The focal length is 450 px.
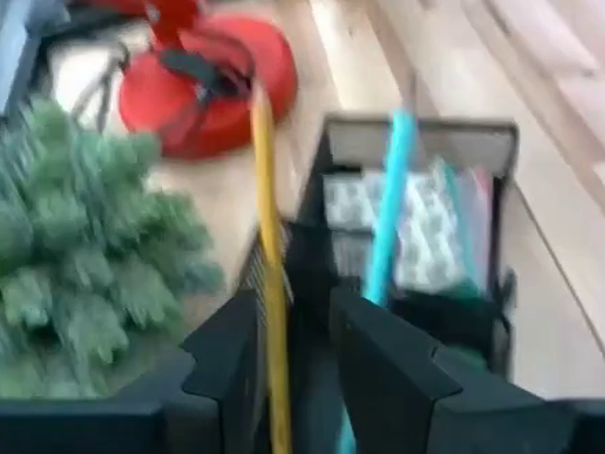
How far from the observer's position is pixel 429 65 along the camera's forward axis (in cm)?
34.6

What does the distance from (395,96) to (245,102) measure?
11.0 centimetres

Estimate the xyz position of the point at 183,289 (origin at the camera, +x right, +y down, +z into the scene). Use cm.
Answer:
(-5.4, 2.8, 19.5)

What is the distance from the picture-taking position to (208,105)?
305 millimetres

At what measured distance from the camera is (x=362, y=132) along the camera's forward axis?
26.7 centimetres

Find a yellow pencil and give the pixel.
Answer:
(271, 266)

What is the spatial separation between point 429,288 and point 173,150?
0.643 ft

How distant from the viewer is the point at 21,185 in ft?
0.521

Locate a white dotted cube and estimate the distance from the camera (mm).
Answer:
(424, 226), 245 mm

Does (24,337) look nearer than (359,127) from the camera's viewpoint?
Yes

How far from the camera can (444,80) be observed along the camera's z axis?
33.6cm

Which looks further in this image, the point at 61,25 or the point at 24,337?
the point at 61,25

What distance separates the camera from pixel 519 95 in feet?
1.045

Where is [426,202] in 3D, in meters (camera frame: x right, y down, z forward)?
(0.067, -0.013, 0.252)

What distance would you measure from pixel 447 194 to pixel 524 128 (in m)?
0.095

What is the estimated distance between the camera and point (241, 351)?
2.82 inches

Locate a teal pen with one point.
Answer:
[385, 204]

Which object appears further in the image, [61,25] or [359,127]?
[61,25]

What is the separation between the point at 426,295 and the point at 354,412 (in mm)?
122

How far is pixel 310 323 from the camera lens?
9.27 inches
